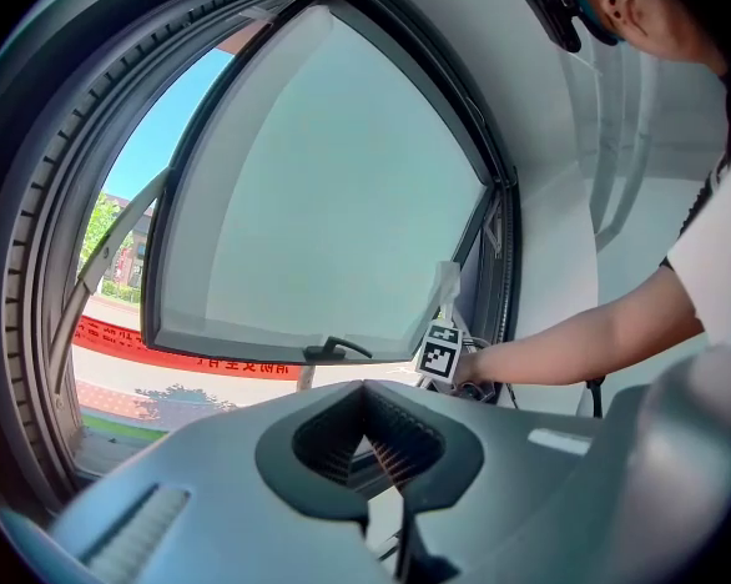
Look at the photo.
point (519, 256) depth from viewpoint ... 52.9cm
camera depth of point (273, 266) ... 34.6cm
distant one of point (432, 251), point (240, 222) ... Point (432, 251)
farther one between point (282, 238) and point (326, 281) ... Point (326, 281)
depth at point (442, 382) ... 28.9cm
